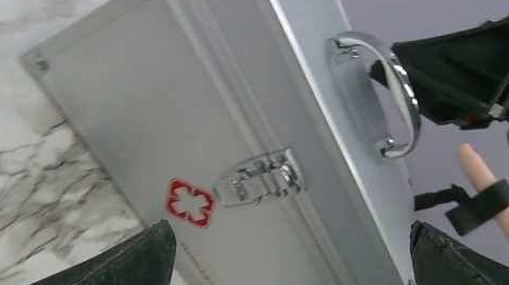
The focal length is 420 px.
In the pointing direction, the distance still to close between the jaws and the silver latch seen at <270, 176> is 8 cm.
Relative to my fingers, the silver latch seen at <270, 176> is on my left.
